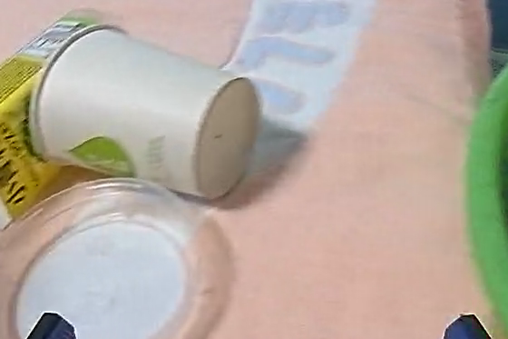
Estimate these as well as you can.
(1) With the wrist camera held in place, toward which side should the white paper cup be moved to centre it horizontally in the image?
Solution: right
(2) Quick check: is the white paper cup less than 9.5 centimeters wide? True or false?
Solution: True
